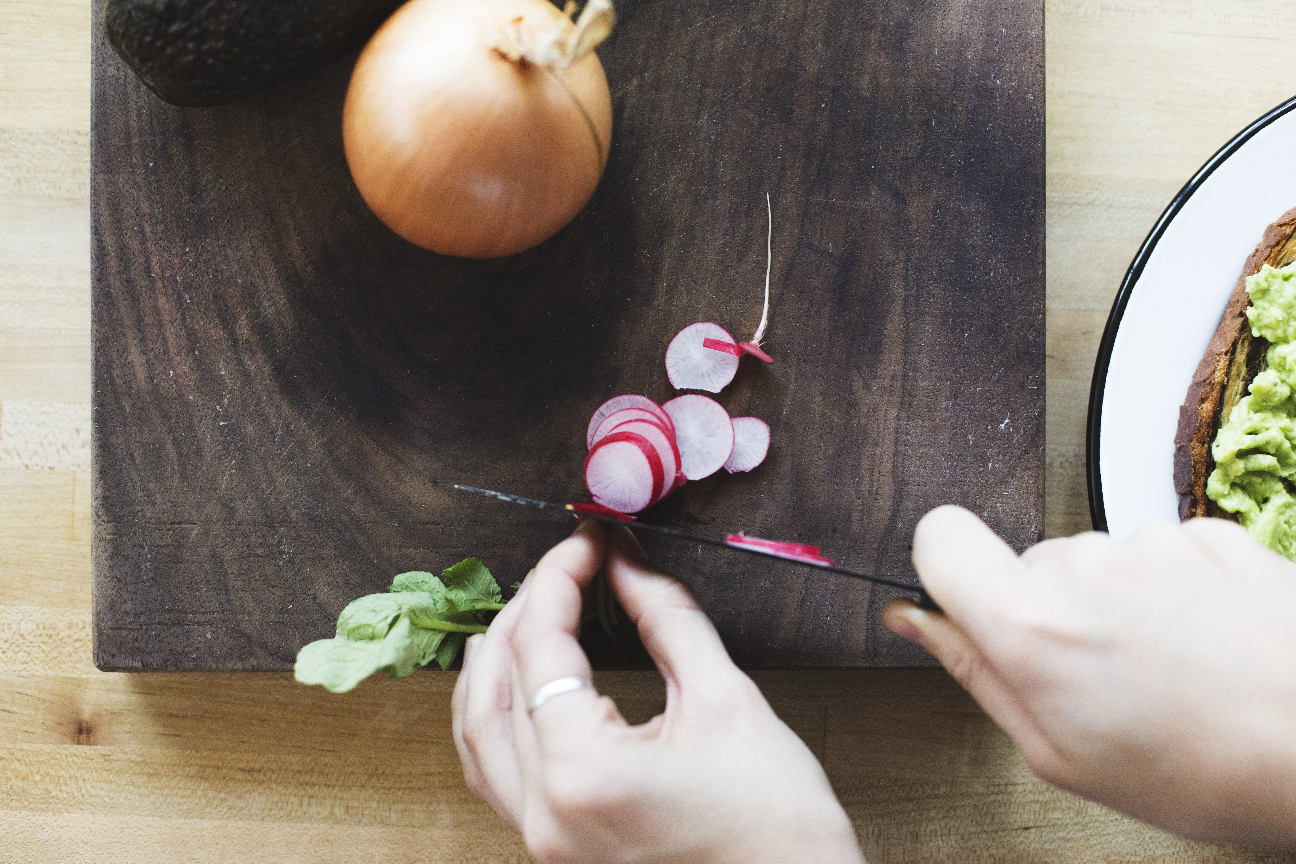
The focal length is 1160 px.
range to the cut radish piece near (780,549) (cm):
35.6
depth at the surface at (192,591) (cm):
39.0
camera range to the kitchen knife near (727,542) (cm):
35.1
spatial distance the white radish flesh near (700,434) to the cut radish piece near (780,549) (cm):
5.2
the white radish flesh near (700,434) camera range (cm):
38.5
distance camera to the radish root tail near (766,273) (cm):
39.3
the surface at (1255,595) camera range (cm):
28.5
